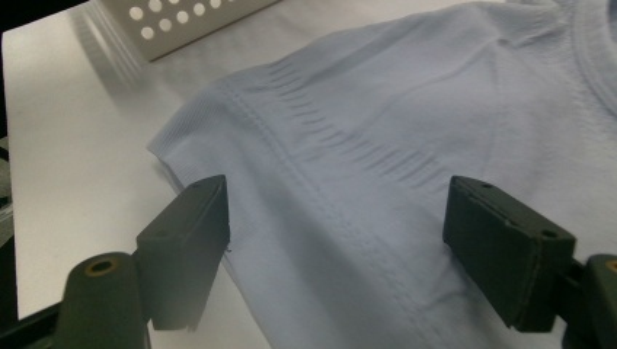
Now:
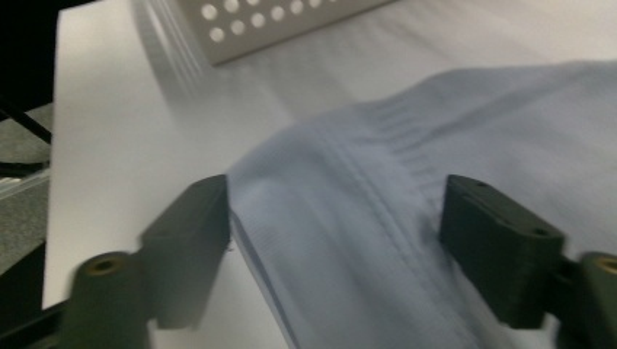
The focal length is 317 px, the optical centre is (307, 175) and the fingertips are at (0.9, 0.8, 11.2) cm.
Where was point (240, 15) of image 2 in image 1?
[165, 13]
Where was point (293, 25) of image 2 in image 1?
[215, 18]
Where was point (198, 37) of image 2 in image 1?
[131, 36]
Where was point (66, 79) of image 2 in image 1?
[15, 89]
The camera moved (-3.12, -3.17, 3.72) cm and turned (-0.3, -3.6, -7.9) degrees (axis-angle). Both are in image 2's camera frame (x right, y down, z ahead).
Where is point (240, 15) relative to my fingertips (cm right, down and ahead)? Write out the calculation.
In image 1: (165, 13)
Lens distortion: small
With the camera's turn undone = (165, 13) rotated by (0.3, 3.6, 7.9) degrees = (211, -2)
Shift in x = 211 - 240 = -29 px
Pixels from centre = 211 - 307 = -96 px
Depth = (focal length * move right - pixels from centre * move ahead) / shift = (317 * (-3.12) - (-96) * 3.72) / (-29) = (-989.04 - (-357.12)) / (-29) = -631.92 / (-29) = 21.8 cm
Right of the camera = (x - centre x) * depth / focal length = (240 - 307) * 21.8 / 317 = -4.6 cm
Down from the camera = (y - centre y) * depth / focal length = (15 - 175) * 21.8 / 317 = -11.0 cm
Offset = (right, down, depth) - fingertips = (-4.6, -11.0, 21.8) - (0.9, 0.8, 11.2) = (-5.5, -11.8, 10.6) cm
Between the fingers? no
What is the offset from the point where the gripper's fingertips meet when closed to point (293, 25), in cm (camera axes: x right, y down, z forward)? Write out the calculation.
In image 1: (215, 18)
Lens distortion: small
With the camera's turn undone = (215, 18) rotated by (0.3, 3.6, 7.9) degrees = (258, 8)
Shift in x = 258 - 293 = -35 px
Pixels from centre = 258 - 307 = -49 px
Depth = (focal length * move right - pixels from centre * move ahead) / shift = (317 * (-3.12) - (-49) * 3.72) / (-35) = (-989.04 - (-182.28)) / (-35) = -806.76 / (-35) = 23.1 cm
Right of the camera = (x - centre x) * depth / focal length = (293 - 307) * 23.1 / 317 = -1.0 cm
Down from the camera = (y - centre y) * depth / focal length = (25 - 175) * 23.1 / 317 = -10.9 cm
Offset = (right, down, depth) - fingertips = (-1.0, -10.9, 23.1) - (0.9, 0.8, 11.2) = (-1.9, -11.7, 11.9) cm
Between the fingers? no
